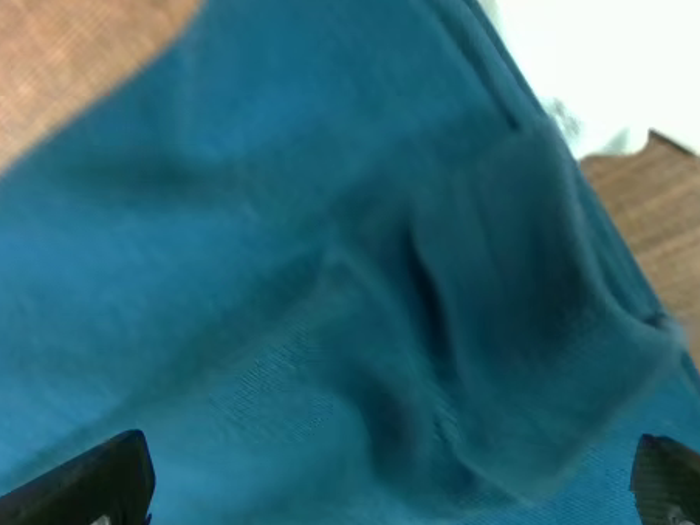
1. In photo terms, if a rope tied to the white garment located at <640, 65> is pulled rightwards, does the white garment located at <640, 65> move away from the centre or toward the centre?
Away from the centre
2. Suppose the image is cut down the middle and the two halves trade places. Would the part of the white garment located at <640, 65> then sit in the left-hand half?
Yes
